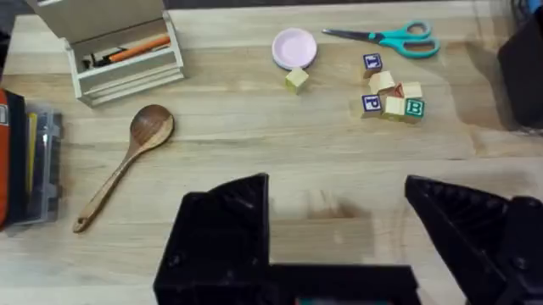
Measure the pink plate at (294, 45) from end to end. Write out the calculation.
Physical size ≈ 7.9 cm
Opposite edges: (272, 49), (316, 49)
Apparent size = 316 − 272 = 44 px
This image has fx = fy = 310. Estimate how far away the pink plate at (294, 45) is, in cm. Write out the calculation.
Distance = focal length × physical size / apparent size = 310 × 7.9 / 44 = 55.7 cm
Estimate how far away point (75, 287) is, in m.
0.472
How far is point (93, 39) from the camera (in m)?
0.544
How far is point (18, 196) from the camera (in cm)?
45.0
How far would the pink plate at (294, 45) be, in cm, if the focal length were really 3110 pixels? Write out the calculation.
Distance = focal length × physical size / apparent size = 3110 × 7.9 / 44 = 558.4 cm
